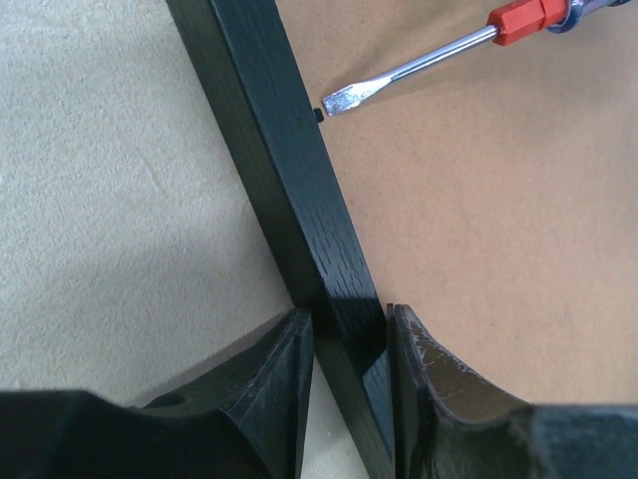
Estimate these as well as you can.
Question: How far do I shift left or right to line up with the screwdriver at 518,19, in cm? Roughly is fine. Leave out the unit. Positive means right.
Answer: +5

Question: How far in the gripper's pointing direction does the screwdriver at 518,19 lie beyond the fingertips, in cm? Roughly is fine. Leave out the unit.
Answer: 6

